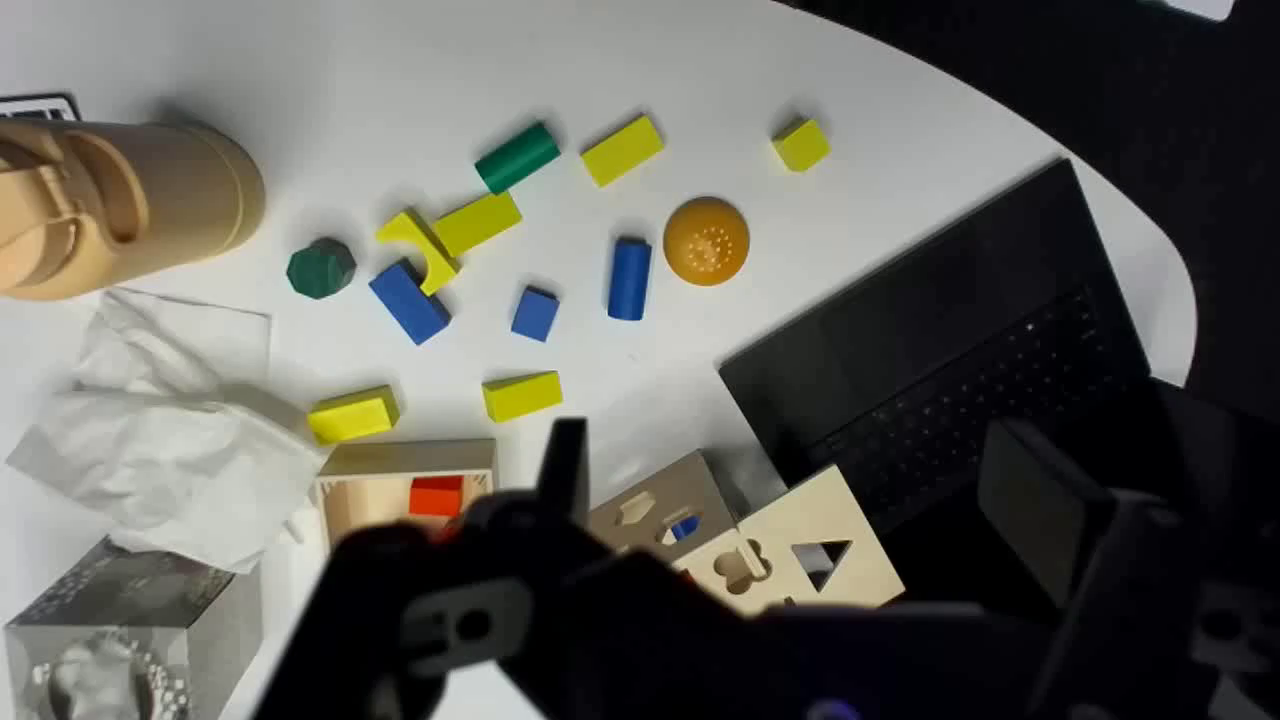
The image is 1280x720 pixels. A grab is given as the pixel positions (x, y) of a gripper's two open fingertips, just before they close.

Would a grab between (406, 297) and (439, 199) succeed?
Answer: No

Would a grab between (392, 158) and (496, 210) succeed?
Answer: No

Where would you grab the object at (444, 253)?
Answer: [[369, 224], [470, 280]]

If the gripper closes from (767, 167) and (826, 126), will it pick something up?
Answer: Yes

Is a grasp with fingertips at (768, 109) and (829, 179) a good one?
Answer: Yes

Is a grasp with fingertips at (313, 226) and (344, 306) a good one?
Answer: Yes

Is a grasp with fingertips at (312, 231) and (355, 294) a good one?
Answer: Yes

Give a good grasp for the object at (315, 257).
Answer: [[303, 234], [347, 301]]

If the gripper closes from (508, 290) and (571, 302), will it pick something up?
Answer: Yes

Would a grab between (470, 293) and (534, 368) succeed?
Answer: No

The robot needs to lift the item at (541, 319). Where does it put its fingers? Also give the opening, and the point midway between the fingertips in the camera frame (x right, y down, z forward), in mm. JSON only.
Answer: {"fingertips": [[506, 300], [564, 323]], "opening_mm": 51, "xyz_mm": [-90, -41, 601]}

